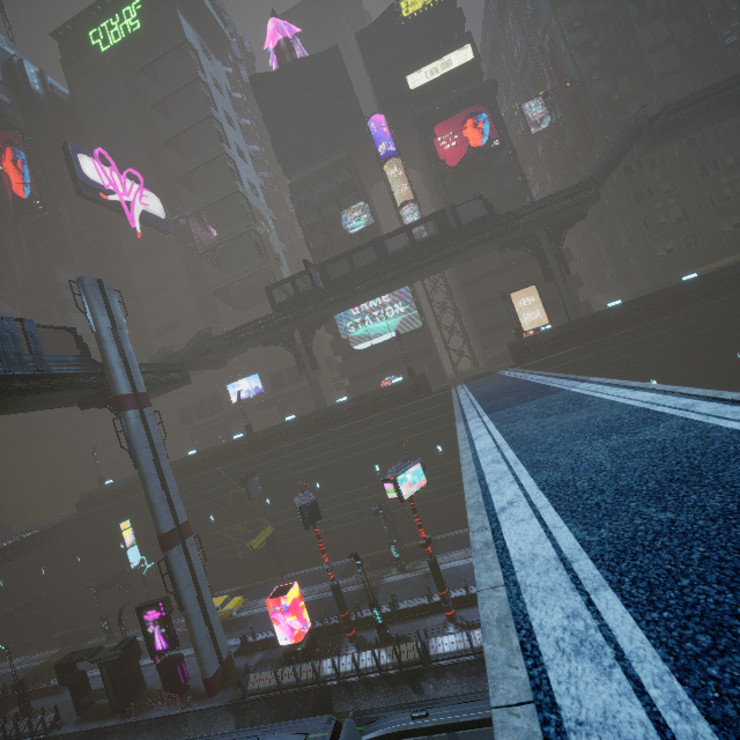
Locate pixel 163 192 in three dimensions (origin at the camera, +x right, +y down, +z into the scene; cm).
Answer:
(-3094, -2661, 5547)

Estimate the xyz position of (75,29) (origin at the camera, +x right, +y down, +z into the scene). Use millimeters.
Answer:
(-46998, -54385, 59094)

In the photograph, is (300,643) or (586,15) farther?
(586,15)

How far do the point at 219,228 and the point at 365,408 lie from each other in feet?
125

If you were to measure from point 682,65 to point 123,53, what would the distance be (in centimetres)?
7371

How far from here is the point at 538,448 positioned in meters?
7.41

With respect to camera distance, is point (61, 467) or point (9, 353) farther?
point (61, 467)

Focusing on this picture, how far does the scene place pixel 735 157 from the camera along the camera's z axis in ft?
123

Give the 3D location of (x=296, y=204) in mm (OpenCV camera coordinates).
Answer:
(-9203, -20796, 46375)

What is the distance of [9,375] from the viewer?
1847cm

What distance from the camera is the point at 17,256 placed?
61.6 m

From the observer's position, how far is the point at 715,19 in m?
36.2

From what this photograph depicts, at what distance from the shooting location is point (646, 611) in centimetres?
274

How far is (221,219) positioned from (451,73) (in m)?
35.3

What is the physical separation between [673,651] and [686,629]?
0.73 feet

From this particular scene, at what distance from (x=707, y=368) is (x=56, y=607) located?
6900 centimetres

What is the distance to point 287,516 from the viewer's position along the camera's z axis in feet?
118

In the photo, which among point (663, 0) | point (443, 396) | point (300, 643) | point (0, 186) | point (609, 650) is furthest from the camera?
point (0, 186)

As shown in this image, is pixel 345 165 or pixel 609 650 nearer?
pixel 609 650

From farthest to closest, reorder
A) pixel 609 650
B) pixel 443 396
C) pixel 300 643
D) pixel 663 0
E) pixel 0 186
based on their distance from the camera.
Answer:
1. pixel 0 186
2. pixel 663 0
3. pixel 443 396
4. pixel 300 643
5. pixel 609 650

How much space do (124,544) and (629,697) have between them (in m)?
50.4

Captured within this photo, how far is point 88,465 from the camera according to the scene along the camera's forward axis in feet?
194

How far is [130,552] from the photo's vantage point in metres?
38.4
